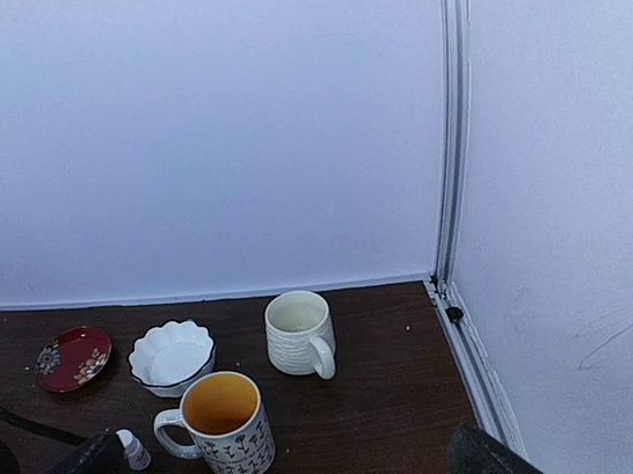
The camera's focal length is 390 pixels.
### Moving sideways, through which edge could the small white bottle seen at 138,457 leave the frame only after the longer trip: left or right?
Right.

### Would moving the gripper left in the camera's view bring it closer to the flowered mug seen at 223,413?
Yes.

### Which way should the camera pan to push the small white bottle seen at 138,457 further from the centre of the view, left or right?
Right.

